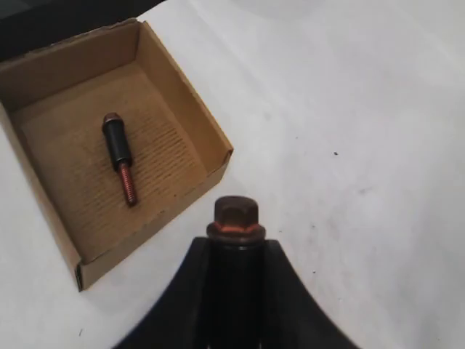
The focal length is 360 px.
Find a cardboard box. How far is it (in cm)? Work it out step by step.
Pixel: (59, 90)
Endpoints: (70, 39), (160, 228)
Size in pixels = √((160 − 70)² + (228 − 39)²) = 209 px
Physical size ≈ 17.0 cm
Depth = focal length × physical size ÷ size in pixels = 360 × 17.0 ÷ 209 = 29.3 cm
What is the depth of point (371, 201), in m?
0.347
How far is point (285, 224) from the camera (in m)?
0.305
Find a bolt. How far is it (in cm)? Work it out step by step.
Pixel: (113, 125)
Endpoints: (111, 161), (131, 157)
Size in pixels = √((131 − 111)² + (161 − 157)²) = 20 px
Physical size ≈ 1.6 cm
Depth = focal length × physical size ÷ size in pixels = 360 × 1.6 ÷ 20 = 28.8 cm
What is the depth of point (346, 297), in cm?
28.5
